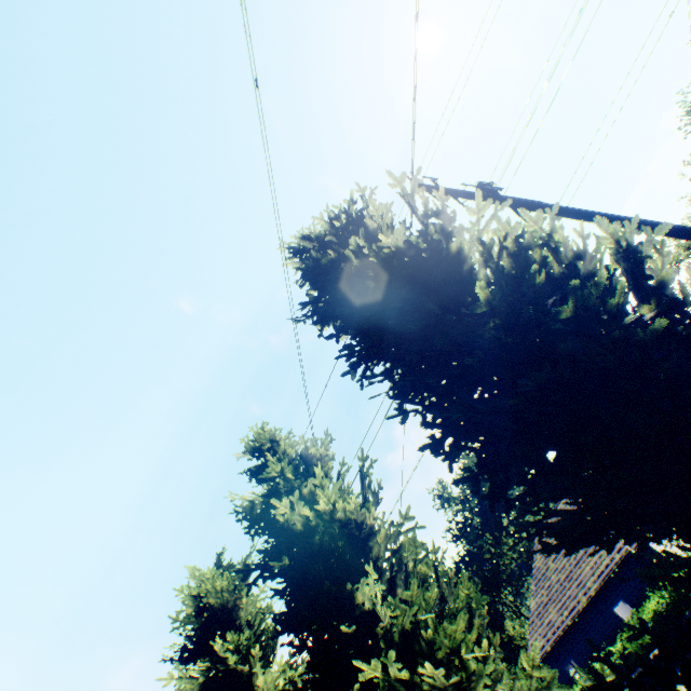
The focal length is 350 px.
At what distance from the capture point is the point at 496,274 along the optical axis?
14.6 feet

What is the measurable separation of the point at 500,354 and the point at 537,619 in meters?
28.2

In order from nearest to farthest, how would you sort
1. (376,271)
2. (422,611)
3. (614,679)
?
(376,271) → (422,611) → (614,679)

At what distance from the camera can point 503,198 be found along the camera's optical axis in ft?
23.9

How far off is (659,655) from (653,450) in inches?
74.5

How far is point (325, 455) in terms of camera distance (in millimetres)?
9469

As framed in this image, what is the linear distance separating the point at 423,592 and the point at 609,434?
4.75 m

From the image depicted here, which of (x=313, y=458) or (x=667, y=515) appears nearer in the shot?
(x=667, y=515)

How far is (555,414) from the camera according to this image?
3570mm

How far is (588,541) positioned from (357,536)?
452cm

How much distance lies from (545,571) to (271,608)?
892 inches

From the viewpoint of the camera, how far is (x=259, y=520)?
835 centimetres

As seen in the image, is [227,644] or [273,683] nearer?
[273,683]

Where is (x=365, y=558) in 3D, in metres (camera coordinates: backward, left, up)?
(-6.73, -0.39, -4.15)

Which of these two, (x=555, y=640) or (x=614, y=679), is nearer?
(x=614, y=679)

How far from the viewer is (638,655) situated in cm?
277

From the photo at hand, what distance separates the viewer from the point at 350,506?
22.7 feet

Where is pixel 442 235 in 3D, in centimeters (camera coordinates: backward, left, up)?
(-520, -146, 165)

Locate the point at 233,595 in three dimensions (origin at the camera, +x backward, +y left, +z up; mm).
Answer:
(-10336, 3343, -7477)

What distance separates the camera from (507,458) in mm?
3533

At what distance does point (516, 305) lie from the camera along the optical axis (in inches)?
165

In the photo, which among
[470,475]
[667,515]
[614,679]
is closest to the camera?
[667,515]

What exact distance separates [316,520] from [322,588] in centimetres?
122
